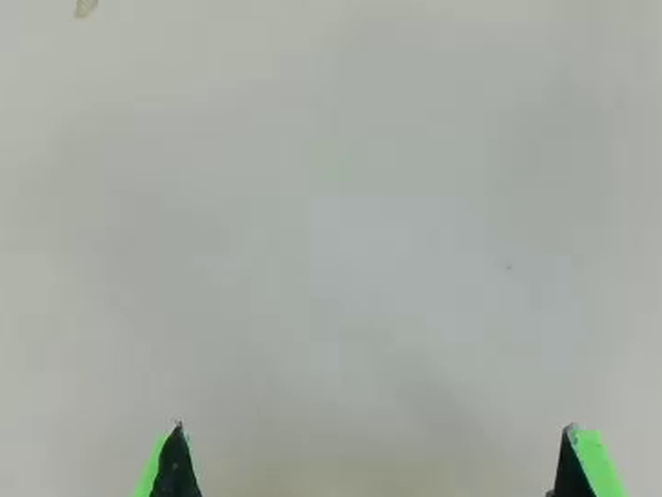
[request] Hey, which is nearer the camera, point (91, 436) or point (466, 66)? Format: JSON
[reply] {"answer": "point (91, 436)"}
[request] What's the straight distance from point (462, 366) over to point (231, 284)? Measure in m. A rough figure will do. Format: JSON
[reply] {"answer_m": 0.10}
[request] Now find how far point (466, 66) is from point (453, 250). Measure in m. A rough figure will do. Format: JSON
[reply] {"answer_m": 0.08}
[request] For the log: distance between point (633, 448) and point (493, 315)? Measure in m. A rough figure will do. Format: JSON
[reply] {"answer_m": 0.09}
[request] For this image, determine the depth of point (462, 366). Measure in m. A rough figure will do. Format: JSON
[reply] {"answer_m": 0.25}
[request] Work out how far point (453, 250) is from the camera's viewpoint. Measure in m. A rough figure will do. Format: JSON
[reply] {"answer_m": 0.26}
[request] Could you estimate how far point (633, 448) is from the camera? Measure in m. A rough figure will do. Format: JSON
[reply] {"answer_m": 0.25}
